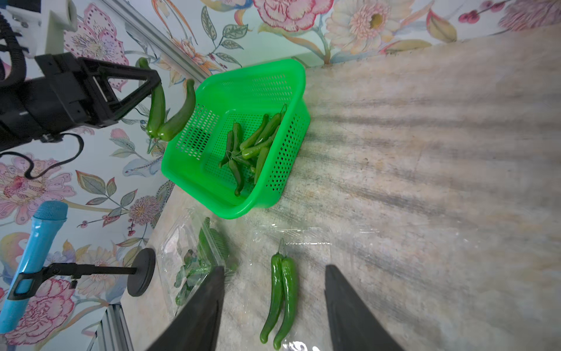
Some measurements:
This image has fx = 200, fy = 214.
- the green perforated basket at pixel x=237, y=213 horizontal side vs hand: Left
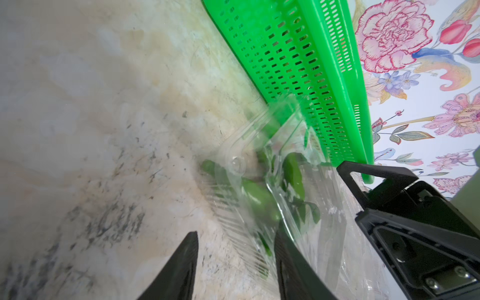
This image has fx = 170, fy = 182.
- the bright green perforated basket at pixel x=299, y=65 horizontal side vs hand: Right
